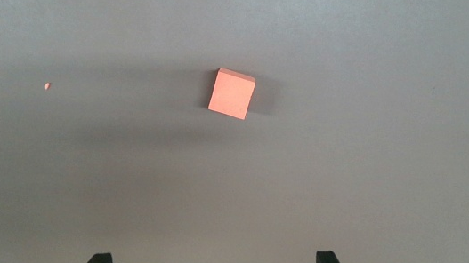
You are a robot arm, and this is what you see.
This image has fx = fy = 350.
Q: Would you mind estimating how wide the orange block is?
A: 5.9 cm.
